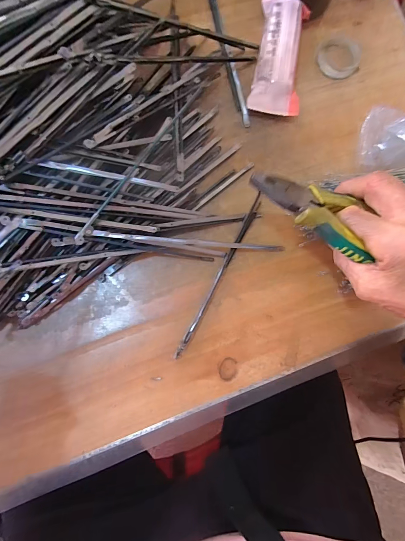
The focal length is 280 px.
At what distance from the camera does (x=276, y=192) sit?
20.7cm

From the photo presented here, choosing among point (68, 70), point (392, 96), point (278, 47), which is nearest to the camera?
point (68, 70)

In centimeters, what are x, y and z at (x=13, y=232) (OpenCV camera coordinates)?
(-14.4, -2.9, 21.8)

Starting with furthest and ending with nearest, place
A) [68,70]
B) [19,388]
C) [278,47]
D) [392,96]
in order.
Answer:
[392,96] > [278,47] > [19,388] > [68,70]

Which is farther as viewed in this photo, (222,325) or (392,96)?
(392,96)

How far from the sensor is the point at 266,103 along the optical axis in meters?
0.287

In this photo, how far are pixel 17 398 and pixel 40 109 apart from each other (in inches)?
9.19

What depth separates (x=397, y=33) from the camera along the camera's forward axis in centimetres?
33.1

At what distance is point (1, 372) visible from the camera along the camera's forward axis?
0.789ft

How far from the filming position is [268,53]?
0.937 feet

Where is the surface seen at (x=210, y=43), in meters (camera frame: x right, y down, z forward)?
(0.009, -0.245, 0.307)

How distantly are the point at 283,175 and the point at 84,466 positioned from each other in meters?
0.328

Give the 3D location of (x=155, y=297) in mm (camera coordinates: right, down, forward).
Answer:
(-45, 26, 266)

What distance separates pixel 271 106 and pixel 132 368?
292 mm

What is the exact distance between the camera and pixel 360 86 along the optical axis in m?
0.315

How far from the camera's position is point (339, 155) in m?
0.300

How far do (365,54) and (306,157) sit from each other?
0.151 m

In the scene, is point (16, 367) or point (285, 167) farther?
point (285, 167)

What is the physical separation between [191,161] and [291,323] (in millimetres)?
188

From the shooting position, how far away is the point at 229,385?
254 millimetres

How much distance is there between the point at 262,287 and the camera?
0.272 metres

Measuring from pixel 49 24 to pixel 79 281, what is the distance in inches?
7.56

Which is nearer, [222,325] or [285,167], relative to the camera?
[222,325]
